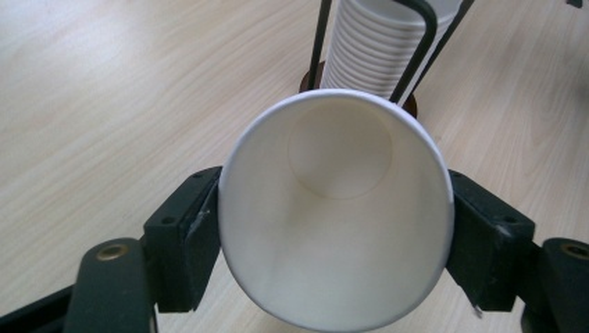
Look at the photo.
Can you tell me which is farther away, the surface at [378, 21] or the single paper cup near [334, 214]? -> The surface at [378, 21].
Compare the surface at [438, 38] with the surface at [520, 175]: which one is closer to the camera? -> The surface at [438, 38].
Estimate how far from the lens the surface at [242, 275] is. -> 8.9 centimetres.
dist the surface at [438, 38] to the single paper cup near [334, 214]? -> 13.0 centimetres.
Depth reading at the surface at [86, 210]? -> 20.3 centimetres.
